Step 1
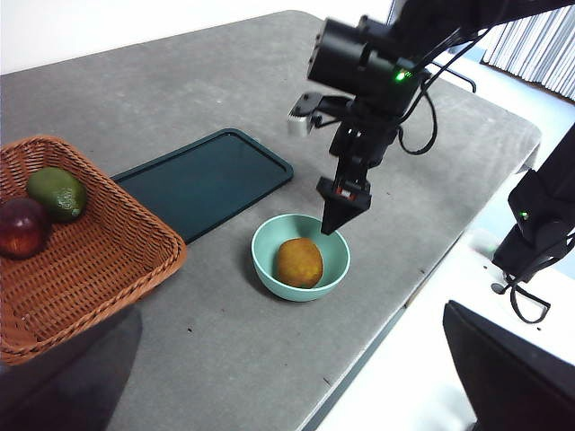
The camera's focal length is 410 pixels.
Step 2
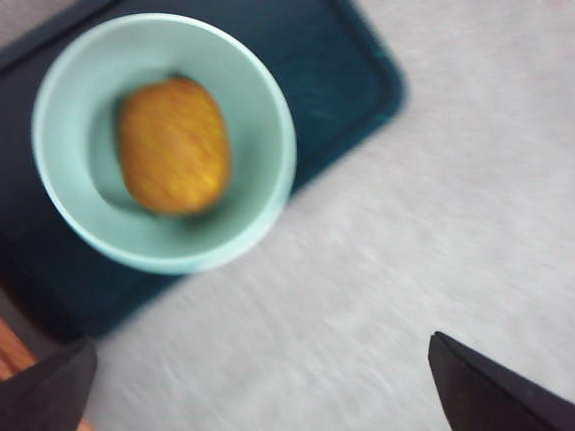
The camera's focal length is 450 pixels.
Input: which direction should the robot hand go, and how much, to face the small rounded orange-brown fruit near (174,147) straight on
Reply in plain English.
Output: That's 47 mm left and 34 mm up.
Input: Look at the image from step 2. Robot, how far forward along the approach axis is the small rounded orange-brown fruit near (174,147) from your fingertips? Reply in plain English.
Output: That'd be 128 mm.
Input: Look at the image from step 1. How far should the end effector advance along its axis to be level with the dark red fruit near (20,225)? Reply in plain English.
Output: Around 301 mm to go.
